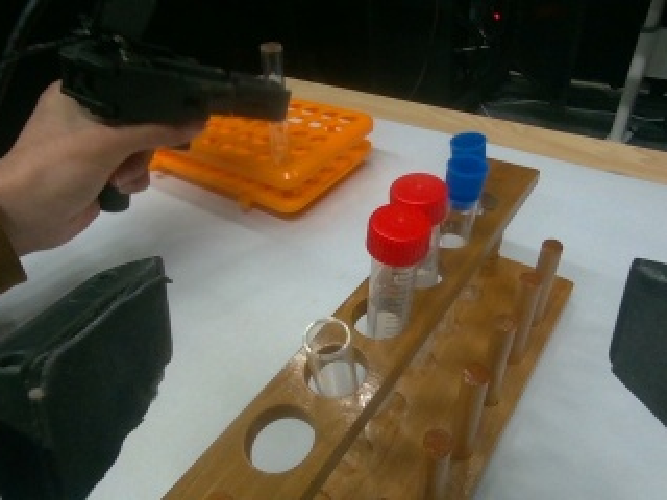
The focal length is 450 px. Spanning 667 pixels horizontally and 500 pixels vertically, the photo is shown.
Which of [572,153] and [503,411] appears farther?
[572,153]

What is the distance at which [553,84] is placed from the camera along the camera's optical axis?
1.619 metres

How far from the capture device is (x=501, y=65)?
1971 millimetres

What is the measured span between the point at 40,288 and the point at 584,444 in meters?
0.377

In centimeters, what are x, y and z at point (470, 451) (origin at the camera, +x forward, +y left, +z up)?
(19.4, -5.9, -8.7)

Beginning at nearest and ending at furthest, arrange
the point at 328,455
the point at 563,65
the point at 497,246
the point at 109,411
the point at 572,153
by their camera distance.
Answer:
the point at 109,411, the point at 328,455, the point at 497,246, the point at 572,153, the point at 563,65

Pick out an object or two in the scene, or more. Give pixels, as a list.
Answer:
- wooden rack [484,313]

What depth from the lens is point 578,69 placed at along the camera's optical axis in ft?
6.333

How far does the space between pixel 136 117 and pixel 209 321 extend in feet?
0.444

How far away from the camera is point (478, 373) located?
0.547ft

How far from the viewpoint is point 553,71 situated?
1608 mm

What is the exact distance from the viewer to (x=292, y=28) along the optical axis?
5.363 ft

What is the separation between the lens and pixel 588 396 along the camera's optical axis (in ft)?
0.755

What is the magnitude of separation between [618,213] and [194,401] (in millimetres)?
328

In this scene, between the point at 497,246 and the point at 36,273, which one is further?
the point at 36,273

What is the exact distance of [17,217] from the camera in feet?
0.879

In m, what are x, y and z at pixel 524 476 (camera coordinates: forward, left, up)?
(0.205, -0.088, -0.104)

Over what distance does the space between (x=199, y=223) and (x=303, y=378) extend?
26.4cm
